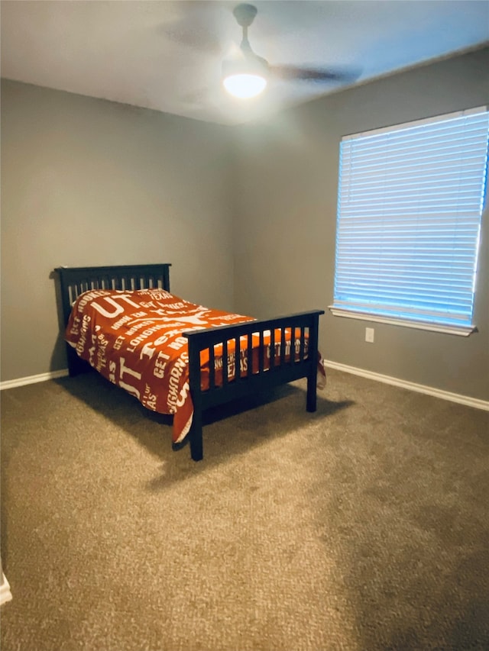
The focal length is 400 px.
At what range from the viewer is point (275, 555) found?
1540 mm

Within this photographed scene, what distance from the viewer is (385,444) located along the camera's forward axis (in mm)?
2320

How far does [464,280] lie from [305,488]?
5.98 ft

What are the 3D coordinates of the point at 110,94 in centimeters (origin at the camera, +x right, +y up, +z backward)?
(-107, 185, -324)

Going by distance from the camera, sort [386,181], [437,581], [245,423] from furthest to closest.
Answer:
[386,181] → [245,423] → [437,581]

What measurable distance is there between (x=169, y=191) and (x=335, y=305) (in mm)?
1906

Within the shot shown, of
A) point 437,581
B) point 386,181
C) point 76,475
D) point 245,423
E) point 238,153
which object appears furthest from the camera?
point 238,153

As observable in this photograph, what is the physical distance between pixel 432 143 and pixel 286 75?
113cm

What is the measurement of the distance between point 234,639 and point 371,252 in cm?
277

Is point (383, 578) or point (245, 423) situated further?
point (245, 423)

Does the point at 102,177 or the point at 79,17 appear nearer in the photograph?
the point at 79,17

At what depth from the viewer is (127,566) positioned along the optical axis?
1.48 m

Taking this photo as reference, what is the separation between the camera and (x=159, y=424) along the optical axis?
8.38 ft

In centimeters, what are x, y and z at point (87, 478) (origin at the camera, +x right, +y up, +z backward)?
(-78, -76, -201)

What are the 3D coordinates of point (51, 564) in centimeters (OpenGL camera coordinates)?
(-71, -88, -150)

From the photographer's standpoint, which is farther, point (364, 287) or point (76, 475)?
point (364, 287)

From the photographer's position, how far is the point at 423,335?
301 centimetres

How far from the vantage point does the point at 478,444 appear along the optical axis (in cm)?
231

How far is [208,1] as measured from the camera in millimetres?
1947

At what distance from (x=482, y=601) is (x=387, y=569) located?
299mm

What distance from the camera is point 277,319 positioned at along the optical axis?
2424 millimetres

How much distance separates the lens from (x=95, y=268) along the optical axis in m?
3.44

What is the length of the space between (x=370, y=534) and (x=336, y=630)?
17.8 inches
